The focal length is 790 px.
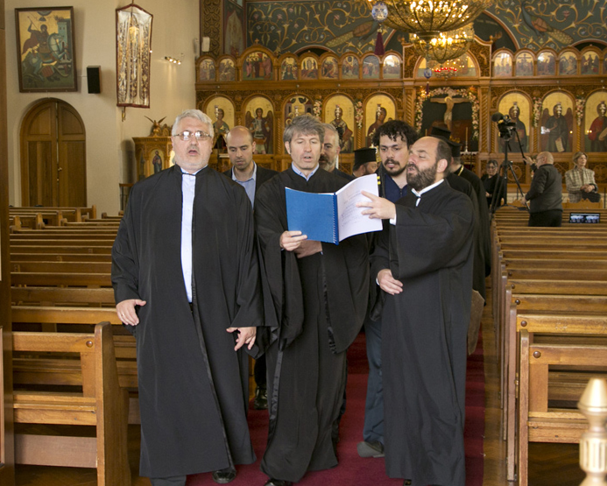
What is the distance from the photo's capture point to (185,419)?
3.63 meters

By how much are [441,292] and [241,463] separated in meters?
1.25

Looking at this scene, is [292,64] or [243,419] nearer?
[243,419]

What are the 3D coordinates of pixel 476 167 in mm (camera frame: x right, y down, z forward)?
(4045, -1757, 18537)

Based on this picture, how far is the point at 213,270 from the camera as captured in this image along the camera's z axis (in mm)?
3688

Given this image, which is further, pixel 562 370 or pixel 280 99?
pixel 280 99

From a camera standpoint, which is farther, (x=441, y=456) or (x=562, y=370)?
(x=562, y=370)

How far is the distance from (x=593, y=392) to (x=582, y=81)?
59.8ft

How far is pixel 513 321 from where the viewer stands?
3747 millimetres

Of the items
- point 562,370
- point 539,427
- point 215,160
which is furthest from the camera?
point 215,160

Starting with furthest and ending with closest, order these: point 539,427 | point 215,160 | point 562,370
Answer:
point 215,160
point 562,370
point 539,427

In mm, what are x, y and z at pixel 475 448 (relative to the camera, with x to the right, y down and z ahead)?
(964, 1156, 4445)

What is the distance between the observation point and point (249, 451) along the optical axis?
376cm

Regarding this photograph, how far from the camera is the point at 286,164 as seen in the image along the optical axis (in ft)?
58.2

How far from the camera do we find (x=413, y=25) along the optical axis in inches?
382

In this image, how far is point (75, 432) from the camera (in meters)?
4.81

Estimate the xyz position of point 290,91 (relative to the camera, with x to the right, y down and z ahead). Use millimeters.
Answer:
(-306, -3515, 18346)

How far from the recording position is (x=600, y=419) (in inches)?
60.0

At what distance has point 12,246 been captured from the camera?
7086mm

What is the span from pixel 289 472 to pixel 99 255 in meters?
3.12

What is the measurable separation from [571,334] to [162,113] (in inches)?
538

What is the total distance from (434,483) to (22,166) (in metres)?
14.0

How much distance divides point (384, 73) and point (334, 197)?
15632 millimetres
